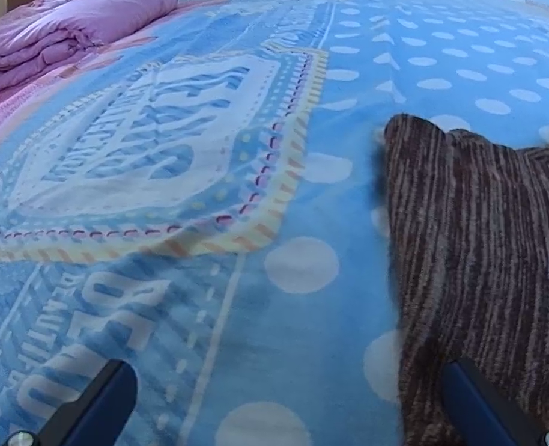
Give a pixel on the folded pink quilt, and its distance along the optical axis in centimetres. (68, 28), 62.2 cm
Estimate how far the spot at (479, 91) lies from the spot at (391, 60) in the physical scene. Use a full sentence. In the real scene, the spot at (391, 60) and the spot at (479, 91) are separated by 9.3 cm, point to point.
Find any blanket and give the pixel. (115, 269)
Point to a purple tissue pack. The camera can't see the purple tissue pack from here.
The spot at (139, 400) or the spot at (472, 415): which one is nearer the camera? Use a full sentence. Comparing the spot at (139, 400) and the spot at (472, 415), the smaller distance from the camera belongs to the spot at (472, 415).
